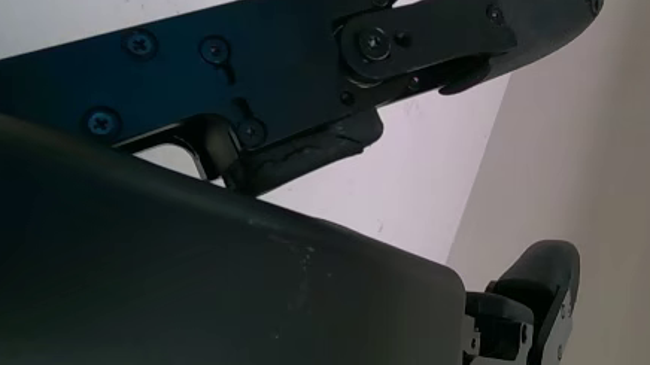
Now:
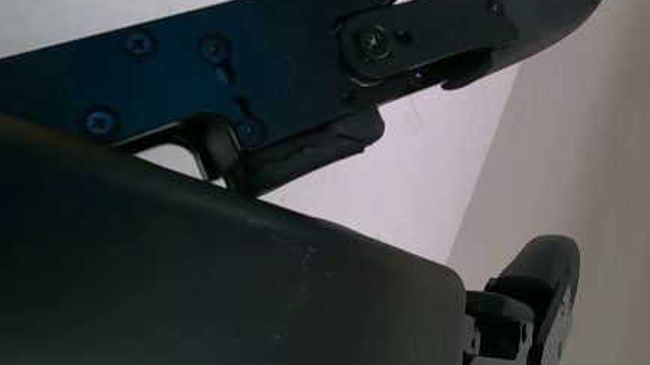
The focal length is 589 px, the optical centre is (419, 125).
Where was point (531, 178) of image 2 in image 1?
[533, 167]
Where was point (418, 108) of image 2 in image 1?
[418, 101]
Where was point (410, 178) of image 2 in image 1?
[413, 169]
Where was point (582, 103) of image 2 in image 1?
[580, 92]
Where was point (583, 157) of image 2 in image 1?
[583, 145]
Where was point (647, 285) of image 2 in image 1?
out of view
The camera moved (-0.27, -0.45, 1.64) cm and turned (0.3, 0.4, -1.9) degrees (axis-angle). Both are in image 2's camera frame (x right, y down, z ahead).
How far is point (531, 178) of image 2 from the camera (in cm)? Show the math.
In image 1: (533, 167)
Lens distortion: small
With the camera's turn undone = (533, 167) rotated by (-0.3, -0.4, 1.9) degrees = (527, 174)
Shift in x = 527 − 531 = -4 px, too small to triangulate
Depth by eye ≈ 84.2 cm
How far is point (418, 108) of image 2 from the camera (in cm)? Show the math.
In image 1: (418, 101)
Lens distortion: small
With the camera's turn undone = (418, 101) rotated by (-0.3, -0.4, 1.9) degrees = (415, 104)
Shift in y = 104 − 108 = -4 px, too small to triangulate
Depth by eye ≈ 57.1 cm
